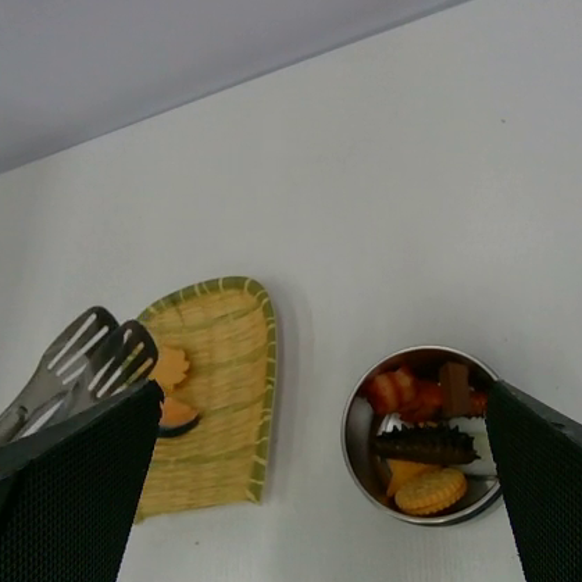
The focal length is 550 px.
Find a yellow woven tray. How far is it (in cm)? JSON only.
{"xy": [218, 321], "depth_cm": 52.5}
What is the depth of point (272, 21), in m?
0.630
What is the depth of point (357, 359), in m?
0.467
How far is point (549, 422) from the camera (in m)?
0.111
